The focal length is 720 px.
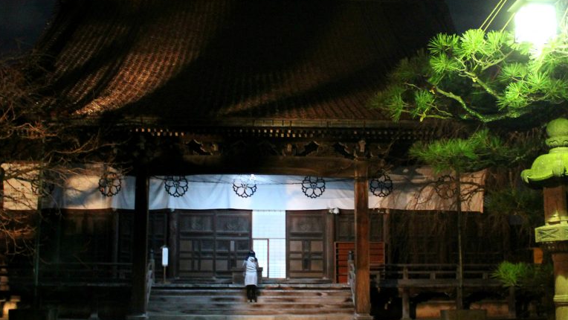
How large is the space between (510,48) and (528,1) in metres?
1.47

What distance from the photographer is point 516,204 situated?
12046 mm

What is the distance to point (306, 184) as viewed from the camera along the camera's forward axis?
72.5 ft

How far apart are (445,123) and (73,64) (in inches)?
430

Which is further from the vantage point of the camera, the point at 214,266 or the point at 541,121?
the point at 214,266

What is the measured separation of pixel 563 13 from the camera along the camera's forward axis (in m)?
8.95

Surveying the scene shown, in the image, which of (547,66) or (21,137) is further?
(21,137)

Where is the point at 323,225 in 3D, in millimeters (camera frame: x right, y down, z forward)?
(1282, 2100, 23301)

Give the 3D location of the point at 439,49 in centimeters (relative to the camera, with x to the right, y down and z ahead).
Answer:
(215, -153, 997)

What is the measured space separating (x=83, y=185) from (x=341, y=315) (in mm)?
7307

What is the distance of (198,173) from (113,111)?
2.62 m

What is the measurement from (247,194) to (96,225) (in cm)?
451

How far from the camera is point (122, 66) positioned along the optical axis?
19815 mm

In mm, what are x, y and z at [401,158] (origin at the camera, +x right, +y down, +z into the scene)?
(2827, -29, 17349)

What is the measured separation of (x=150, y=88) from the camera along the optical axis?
1831 cm

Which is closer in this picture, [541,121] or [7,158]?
[541,121]

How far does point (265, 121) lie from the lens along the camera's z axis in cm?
1639

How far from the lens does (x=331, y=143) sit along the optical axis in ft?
57.5

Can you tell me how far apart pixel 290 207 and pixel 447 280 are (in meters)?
5.42

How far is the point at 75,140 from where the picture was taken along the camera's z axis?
14935mm

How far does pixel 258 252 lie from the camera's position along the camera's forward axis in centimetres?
2364

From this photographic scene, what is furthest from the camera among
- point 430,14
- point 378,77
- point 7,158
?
point 430,14

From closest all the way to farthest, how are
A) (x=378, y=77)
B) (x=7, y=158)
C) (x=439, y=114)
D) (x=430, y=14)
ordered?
1. (x=439, y=114)
2. (x=7, y=158)
3. (x=378, y=77)
4. (x=430, y=14)
